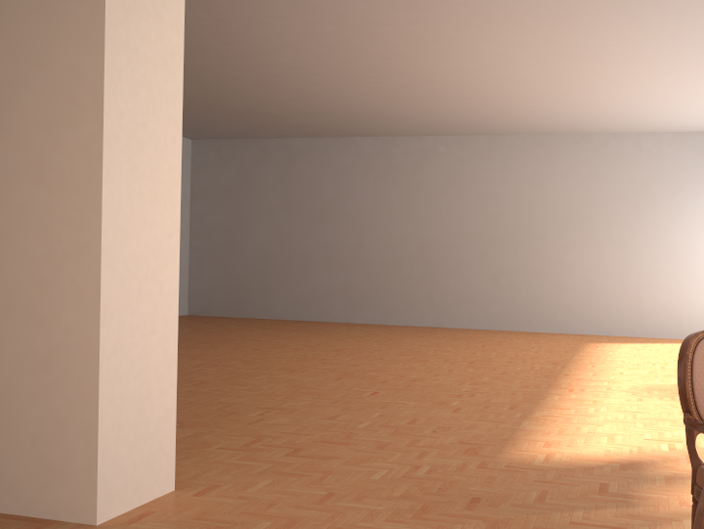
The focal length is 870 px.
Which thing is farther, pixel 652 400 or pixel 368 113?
pixel 368 113

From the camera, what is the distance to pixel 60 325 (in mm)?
3755

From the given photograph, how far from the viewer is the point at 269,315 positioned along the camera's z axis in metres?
19.4

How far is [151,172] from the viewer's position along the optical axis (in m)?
4.07

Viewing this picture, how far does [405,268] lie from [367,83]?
577cm

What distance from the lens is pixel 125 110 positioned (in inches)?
152

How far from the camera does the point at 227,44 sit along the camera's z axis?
11419 millimetres

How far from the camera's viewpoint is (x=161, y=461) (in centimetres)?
419

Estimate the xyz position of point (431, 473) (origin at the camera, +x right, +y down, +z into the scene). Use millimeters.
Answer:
(445, 1175, 4807)

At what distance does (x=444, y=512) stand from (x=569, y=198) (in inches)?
556

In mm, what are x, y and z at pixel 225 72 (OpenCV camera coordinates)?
(-1879, -2831, 13065)

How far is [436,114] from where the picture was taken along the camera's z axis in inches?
624

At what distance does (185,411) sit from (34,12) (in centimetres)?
364

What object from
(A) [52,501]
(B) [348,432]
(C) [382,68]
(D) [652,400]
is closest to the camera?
(A) [52,501]

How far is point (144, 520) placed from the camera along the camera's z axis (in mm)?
3774

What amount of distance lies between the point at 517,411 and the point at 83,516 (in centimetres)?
428

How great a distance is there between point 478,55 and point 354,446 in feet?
24.0

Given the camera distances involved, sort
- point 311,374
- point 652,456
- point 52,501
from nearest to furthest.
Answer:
point 52,501
point 652,456
point 311,374

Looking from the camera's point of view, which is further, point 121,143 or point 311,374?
point 311,374

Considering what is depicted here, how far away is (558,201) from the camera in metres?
17.4

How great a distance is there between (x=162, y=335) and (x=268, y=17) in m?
6.74

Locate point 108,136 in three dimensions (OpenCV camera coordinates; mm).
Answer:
(-1031, -541, 3737)

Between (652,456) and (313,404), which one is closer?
(652,456)
